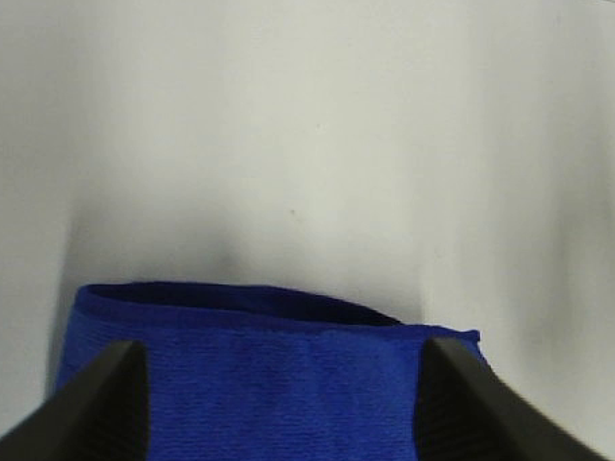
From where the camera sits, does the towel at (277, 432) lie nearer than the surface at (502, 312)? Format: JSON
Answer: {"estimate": true}
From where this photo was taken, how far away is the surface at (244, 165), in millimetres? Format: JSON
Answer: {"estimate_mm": 270}
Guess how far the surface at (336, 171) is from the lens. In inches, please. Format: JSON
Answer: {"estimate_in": 11.5}
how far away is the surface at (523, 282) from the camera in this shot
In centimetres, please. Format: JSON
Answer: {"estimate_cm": 35.0}
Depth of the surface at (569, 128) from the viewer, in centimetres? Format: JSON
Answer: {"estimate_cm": 37.4}
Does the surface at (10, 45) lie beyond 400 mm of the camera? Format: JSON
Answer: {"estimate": false}
